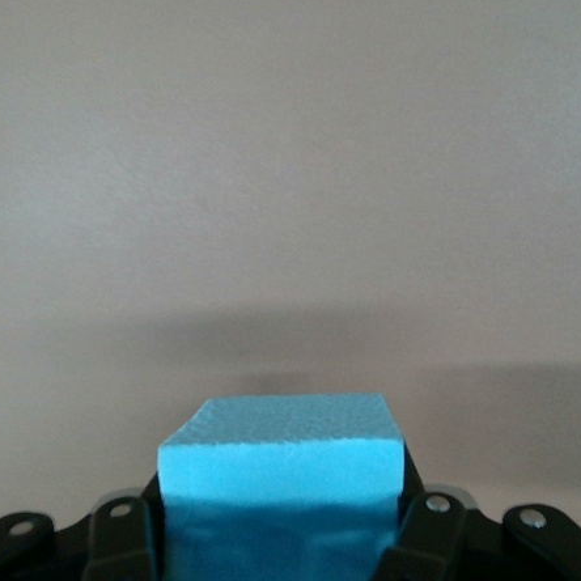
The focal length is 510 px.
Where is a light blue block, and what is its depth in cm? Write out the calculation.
Location: (280, 486)
Edge pixels: (161, 487), (402, 487)
Apparent size = 402 - 161 = 241 px
Real size ≈ 5.7 cm
Distance = focal length × real size / apparent size = 510 × 5.7 / 241 = 12.1 cm
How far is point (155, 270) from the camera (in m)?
0.318
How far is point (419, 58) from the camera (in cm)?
26.6
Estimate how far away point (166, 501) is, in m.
0.120
